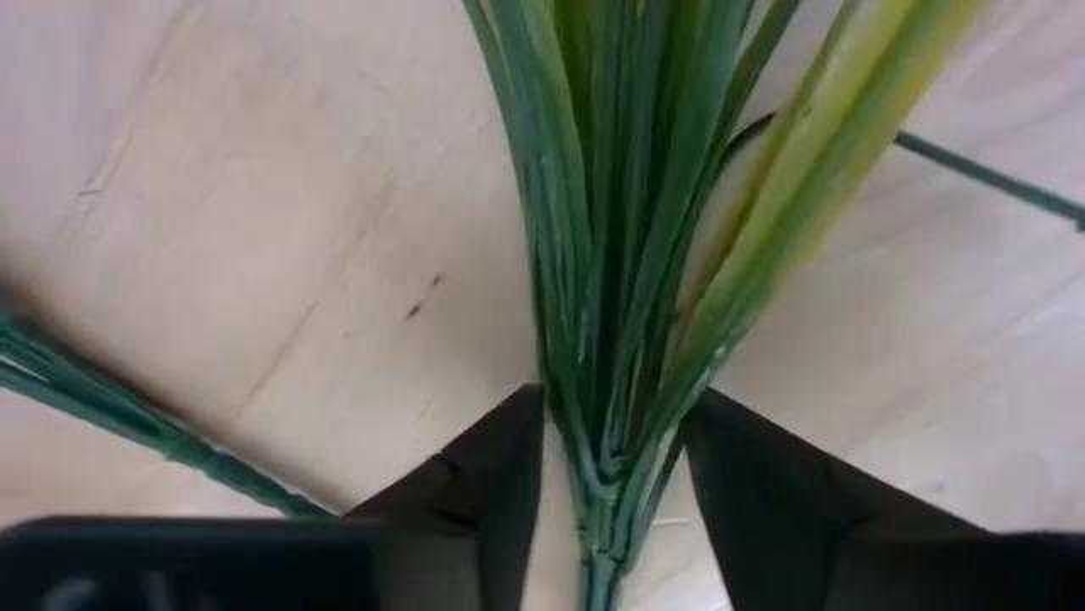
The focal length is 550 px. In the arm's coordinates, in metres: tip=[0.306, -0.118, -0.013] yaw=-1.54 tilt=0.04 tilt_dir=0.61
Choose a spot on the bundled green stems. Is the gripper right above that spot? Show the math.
Bundled green stems: at (611, 341)
Going straight down, the gripper lands at: (598, 407)
Offset right in the picture ~ 0.002 m
Offset up in the picture ~ 0.018 m
Picture right, in the arm's axes = (cos(yaw), sin(yaw)) = (cos(-1.54), sin(-1.54)) = (0.031, -1.000)
Picture up, in the arm's axes = (-sin(yaw), cos(yaw)) = (1.000, 0.031)
Move = offset right * picture right + offset up * picture up = 0.002 * (0.031, -1.000) + 0.018 * (1.000, 0.031) = (0.018, -0.001) m
Target = tip + move = (0.306, -0.118) + (0.018, -0.001) = (0.324, -0.119) m
Length of the move = sqrt(0.018**2 + (-0.001)**2) = 0.018 m
Lined up (within 0.02 m)? 0.018 < 0.02, so yes
